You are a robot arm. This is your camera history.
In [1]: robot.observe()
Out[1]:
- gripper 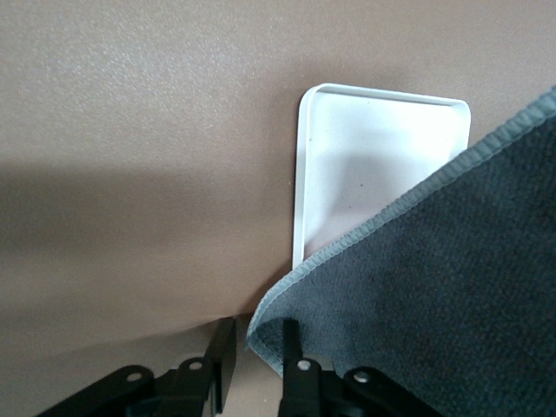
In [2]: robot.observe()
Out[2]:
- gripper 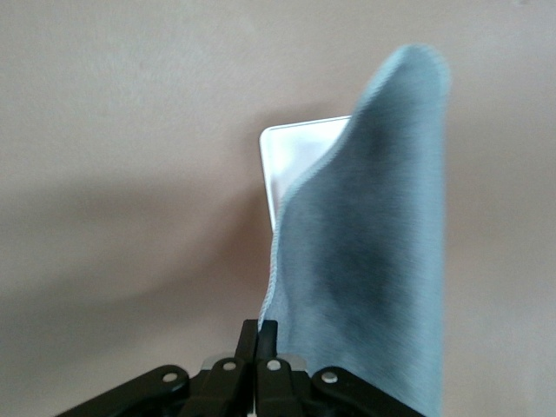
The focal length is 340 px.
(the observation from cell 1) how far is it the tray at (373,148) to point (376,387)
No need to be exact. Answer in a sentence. Taking depth into account, the tray at (373,148) and point (376,387) are 110 mm apart.
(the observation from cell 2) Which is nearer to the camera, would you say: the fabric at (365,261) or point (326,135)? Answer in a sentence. For the fabric at (365,261) versus point (326,135), closer to the camera is the fabric at (365,261).
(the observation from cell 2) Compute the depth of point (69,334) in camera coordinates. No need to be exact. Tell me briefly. The z-distance from the camera to point (69,334) is 242 mm.
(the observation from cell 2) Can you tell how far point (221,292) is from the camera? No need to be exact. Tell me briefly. In camera coordinates, point (221,292) has a depth of 280 mm.
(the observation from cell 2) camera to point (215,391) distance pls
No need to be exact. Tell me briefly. Point (215,391) lies at roughly 100 mm from the camera.
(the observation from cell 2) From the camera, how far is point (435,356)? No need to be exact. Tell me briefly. The distance from the camera to point (435,356) is 206 mm.
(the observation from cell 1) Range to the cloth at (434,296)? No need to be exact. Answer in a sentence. The range from the camera to the cloth at (434,296) is 111 mm.
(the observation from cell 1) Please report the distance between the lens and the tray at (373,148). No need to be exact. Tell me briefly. The camera depth at the tray at (373,148) is 168 mm.
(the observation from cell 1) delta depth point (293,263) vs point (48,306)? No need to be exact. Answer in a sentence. Point (293,263) sits deeper in the scene than point (48,306), by 40 mm.
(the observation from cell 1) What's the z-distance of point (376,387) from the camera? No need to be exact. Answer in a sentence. Relative to the camera, point (376,387) sits at a depth of 103 mm.
